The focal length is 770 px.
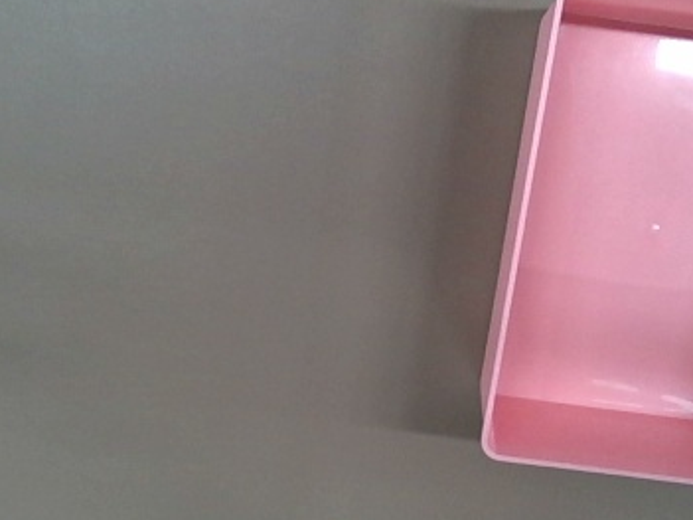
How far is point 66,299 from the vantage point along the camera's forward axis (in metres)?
0.624

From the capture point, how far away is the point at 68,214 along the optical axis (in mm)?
609

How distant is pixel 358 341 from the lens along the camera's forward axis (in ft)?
2.021

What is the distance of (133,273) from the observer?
0.616 m

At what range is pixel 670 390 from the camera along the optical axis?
23.85 inches

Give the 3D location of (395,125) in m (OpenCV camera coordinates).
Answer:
(0.037, -0.101, 0.580)

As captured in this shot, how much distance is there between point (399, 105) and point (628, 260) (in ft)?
0.698

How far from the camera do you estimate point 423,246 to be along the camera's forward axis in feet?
1.958

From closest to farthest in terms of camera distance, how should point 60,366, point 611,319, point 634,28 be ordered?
point 634,28
point 611,319
point 60,366

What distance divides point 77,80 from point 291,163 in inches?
6.81

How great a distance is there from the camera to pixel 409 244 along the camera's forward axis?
0.597m

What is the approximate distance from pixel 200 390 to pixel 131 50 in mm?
273

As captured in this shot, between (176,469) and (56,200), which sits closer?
(56,200)

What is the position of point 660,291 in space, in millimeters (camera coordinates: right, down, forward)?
(245, 25, 590)

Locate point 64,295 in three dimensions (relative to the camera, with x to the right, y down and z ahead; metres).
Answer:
(-0.229, 0.029, 0.624)

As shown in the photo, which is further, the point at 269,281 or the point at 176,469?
the point at 176,469

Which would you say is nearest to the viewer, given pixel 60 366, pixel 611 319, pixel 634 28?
pixel 634 28

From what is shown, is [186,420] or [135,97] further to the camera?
[186,420]

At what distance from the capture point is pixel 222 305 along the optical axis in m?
0.617

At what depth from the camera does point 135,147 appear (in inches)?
23.42

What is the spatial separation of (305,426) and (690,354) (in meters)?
0.317

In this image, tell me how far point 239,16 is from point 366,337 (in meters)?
0.262

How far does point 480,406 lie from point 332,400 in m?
0.122
